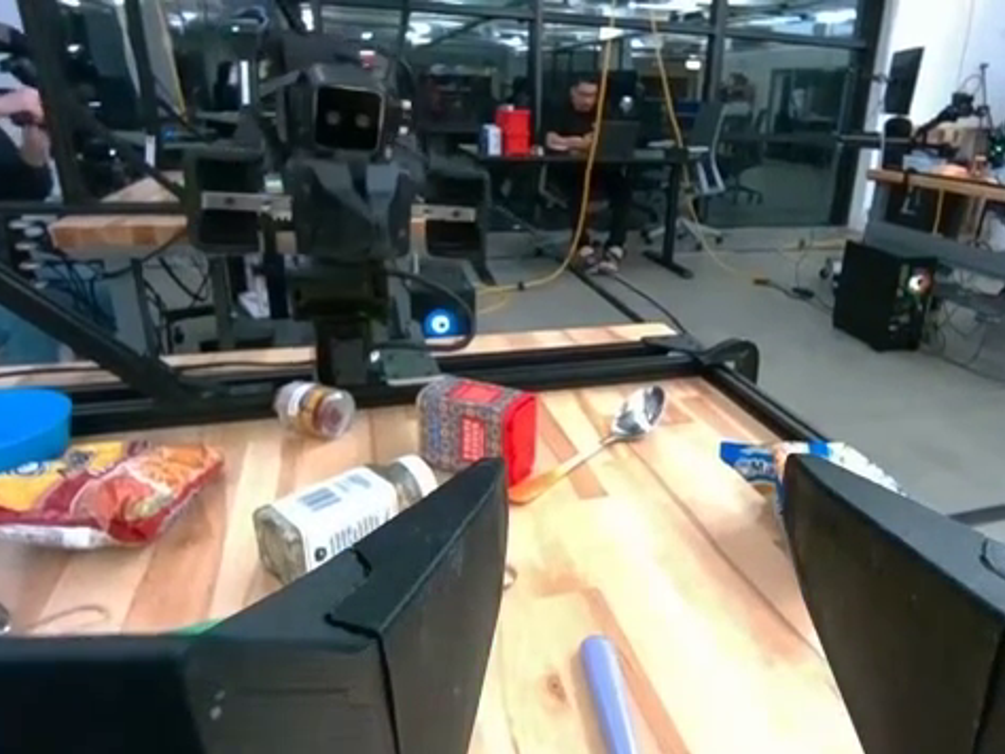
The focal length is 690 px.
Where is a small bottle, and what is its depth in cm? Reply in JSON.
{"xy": [312, 522], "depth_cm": 40.4}
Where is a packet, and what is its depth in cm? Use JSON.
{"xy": [96, 498], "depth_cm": 41.3}
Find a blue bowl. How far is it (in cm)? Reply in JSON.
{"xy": [11, 424], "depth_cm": 51.8}
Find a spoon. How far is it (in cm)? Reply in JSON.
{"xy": [643, 405], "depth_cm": 61.5}
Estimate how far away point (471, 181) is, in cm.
47.5
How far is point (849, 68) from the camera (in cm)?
514.2
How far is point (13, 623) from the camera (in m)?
0.373
